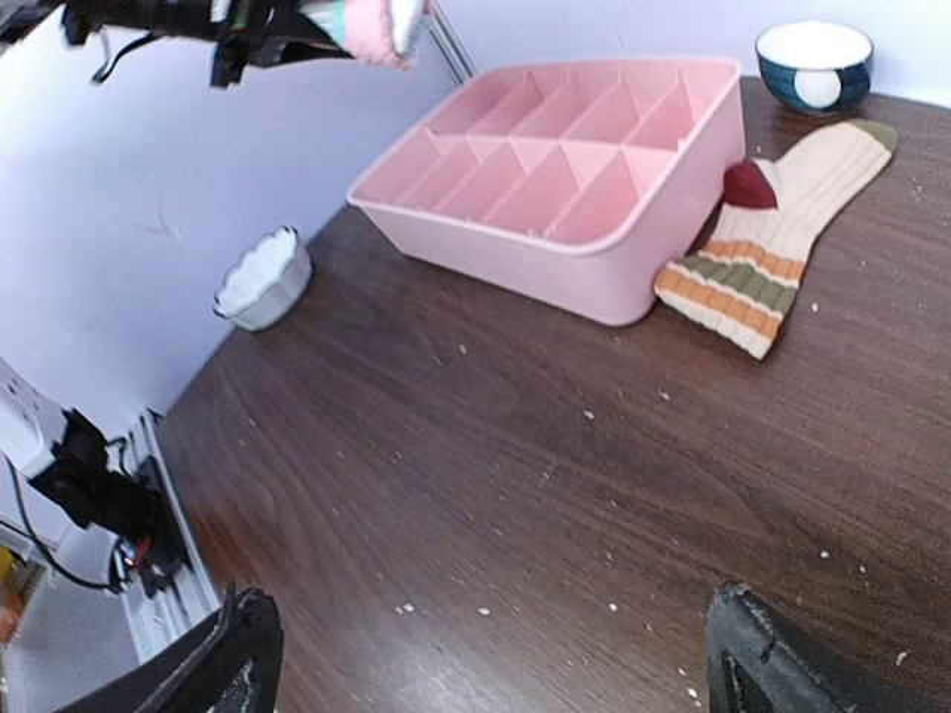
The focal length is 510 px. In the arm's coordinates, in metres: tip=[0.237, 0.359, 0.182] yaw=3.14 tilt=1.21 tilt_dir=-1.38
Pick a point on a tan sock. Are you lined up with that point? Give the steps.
Tan sock: at (737, 285)
Going straight down, the gripper lands at: (645, 674)
Error right in the image: about 0.105 m
Error up in the image: about 0.198 m
Image right, in the arm's axes = (cos(yaw), sin(yaw)) = (cos(3.14), sin(3.14)) = (-1.000, 0.002)
Image up, in the arm's axes = (-sin(yaw), cos(yaw)) = (-0.002, -1.000)
Move = error right * image right + error up * image up = 0.105 * (-1.000, 0.002) + 0.198 * (-0.002, -1.000) = (-0.105, -0.198) m
New position = tip + move = (0.237, 0.359) + (-0.105, -0.198) = (0.132, 0.161) m
Distance to move = sqrt((-0.105)^2 + (-0.198)^2) = 0.224 m
Lined up (within 0.02 m)? 0.224 >= 0.02, so no
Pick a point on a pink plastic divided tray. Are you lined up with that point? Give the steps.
Pink plastic divided tray: at (553, 181)
Going straight down, the gripper lands at: (645, 674)
Error right in the image: about 0.011 m, ignoring height (the point only appears left of the landing spot because of the viewpoint)
Error up in the image: about 0.339 m
Image right, in the arm's axes = (cos(yaw), sin(yaw)) = (cos(3.14), sin(3.14)) = (-1.000, 0.002)
Image up, in the arm's axes = (-sin(yaw), cos(yaw)) = (-0.002, -1.000)
Move = error right * image right + error up * image up = 0.011 * (-1.000, 0.002) + 0.339 * (-0.002, -1.000) = (-0.012, -0.339) m
New position = tip + move = (0.237, 0.359) + (-0.012, -0.339) = (0.225, 0.020) m
Distance to move = sqrt((-0.012)^2 + (-0.339)^2) = 0.339 m
Lined up (within 0.02 m)? 0.339 >= 0.02, so no
